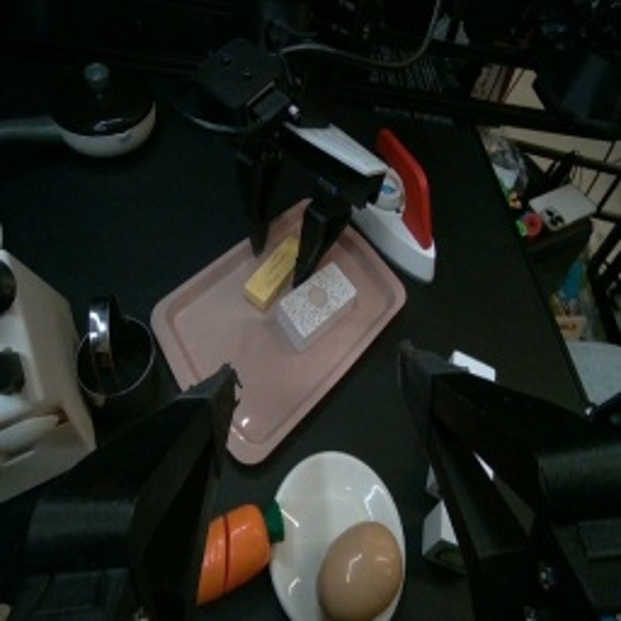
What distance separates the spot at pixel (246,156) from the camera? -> 0.354 m
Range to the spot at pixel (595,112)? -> 0.611 m
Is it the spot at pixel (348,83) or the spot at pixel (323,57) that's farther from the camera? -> the spot at pixel (348,83)
